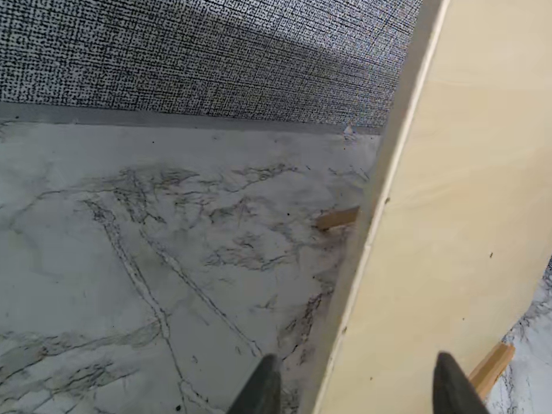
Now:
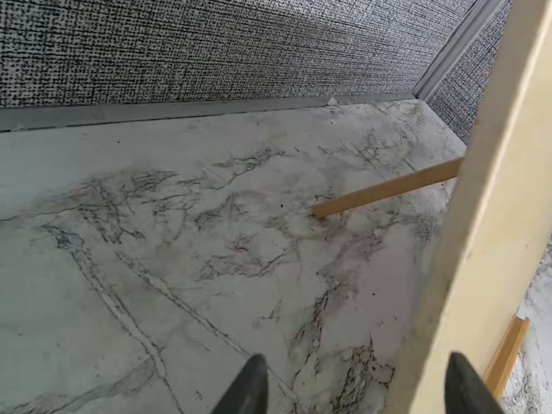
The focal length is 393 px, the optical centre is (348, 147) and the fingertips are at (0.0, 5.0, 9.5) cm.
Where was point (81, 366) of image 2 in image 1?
[100, 316]
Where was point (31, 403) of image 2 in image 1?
[59, 337]
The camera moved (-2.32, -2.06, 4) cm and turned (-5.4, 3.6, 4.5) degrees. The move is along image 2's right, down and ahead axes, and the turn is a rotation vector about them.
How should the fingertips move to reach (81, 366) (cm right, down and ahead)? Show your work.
Match in image 1: (100, 316)
Lens distortion: small
Corrected for the turn = (100, 316) rotated by (5.4, -3.6, -4.5) degrees = (87, 299)
Shift in y = 299 − 366 = -67 px
Pixels from centre = 299 − 147 = 152 px
Depth = (focal length × move down − pixels from centre × move ahead) / shift = (393 × (-2.06) − 152 × 4) / (-67) = (-809.58 − 608) / (-67) = -1417.58 / (-67) = 21.2 cm
Right of the camera ≈ -14.5 cm
Down from the camera ≈ 11.1 cm
From the fingertips = (right, down, depth) − fingertips = (-14.5, 11.1, 21.2) − (0.0, 5.0, 9.5) = (-14.5, 6.1, 11.7) cm
Between the fingers? no
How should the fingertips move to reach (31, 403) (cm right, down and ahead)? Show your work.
Match in image 1: (59, 337)
Lens distortion: small
Corrected for the turn = (59, 337) rotated by (5.4, -3.6, -4.5) degrees = (48, 324)
Shift in y = 324 − 403 = -79 px
Pixels from centre = 324 − 147 = 177 px
Depth = (focal length × move down − pixels from centre × move ahead) / shift = (393 × (-2.06) − 177 × 4) / (-79) = (-809.58 − 708) / (-79) = -1517.58 / (-79) = 19.2 cm
Right of the camera ≈ -15.5 cm
Down from the camera ≈ 11.8 cm
From the fingertips = (right, down, depth) − fingertips = (-15.5, 11.8, 19.2) − (0.0, 5.0, 9.5) = (-15.5, 6.8, 9.7) cm
Between the fingers? no
